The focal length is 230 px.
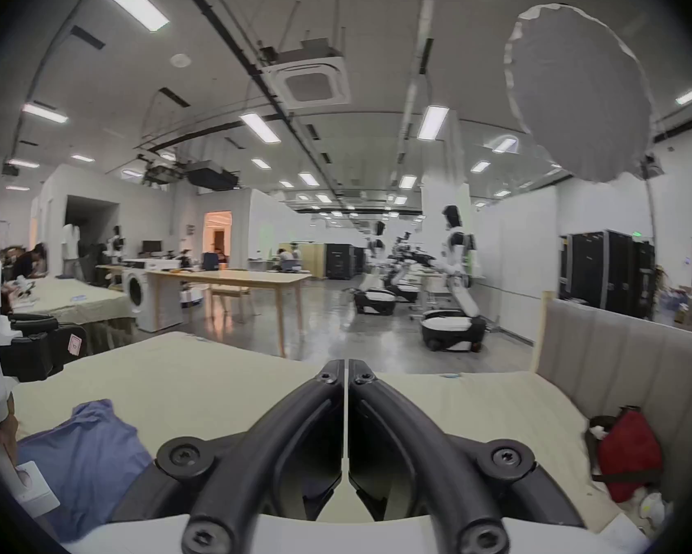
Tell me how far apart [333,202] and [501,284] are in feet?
23.420

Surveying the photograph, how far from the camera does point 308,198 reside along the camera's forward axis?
8.465 m

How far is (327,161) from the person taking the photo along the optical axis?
343.21 inches

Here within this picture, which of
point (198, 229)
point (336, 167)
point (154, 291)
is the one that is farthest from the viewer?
point (336, 167)

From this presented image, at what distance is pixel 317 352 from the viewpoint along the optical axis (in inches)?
88.84

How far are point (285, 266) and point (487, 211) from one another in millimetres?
5213

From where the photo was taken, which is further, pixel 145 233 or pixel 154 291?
pixel 145 233

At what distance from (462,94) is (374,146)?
145.63 inches

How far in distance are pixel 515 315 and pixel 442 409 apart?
2473 mm

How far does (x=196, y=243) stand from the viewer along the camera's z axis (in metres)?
6.706

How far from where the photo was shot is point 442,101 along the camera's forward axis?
14.753 ft

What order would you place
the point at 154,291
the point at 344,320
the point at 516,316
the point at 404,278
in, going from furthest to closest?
the point at 404,278
the point at 344,320
the point at 516,316
the point at 154,291

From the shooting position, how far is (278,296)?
6.067 ft

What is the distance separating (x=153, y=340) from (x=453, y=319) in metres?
2.518

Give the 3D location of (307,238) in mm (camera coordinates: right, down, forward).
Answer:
(-1441, -1446, 8552)

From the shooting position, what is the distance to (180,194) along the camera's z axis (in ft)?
19.981

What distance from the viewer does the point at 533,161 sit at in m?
5.867

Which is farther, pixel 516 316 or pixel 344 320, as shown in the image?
pixel 344 320

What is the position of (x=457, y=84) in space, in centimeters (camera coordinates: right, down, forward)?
(258.1, -441.6, 369.3)

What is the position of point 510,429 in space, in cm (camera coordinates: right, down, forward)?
(48.1, 45.7, 47.5)

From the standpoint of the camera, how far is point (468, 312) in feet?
7.278

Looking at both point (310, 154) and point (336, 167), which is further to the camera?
point (336, 167)

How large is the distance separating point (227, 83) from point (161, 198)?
4.276 metres
